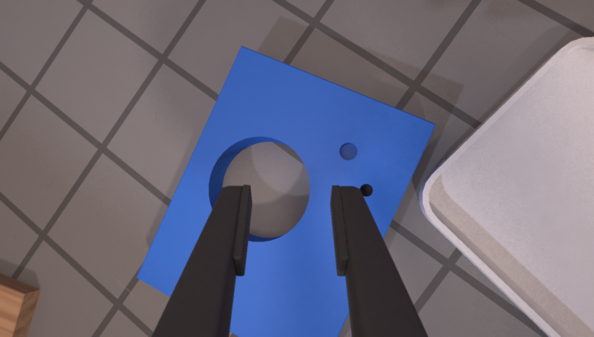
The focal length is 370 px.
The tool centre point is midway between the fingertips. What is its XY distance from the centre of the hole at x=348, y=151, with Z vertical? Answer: 0.9 inches.
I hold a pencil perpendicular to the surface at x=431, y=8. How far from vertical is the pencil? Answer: 0°.
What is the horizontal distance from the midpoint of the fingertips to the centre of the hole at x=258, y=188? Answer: 1.0 inches.
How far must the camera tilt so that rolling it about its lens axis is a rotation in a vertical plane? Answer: 79°.
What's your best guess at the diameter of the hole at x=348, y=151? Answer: 0.3 inches.
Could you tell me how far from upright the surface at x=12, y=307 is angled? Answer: 90°.
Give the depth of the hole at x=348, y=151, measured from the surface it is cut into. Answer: 0.2 inches.
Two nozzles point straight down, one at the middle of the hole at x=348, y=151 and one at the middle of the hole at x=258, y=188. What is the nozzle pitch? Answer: 1.6 inches.
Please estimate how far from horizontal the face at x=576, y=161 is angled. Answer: 0°.
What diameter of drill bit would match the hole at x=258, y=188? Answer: 1.8 inches.
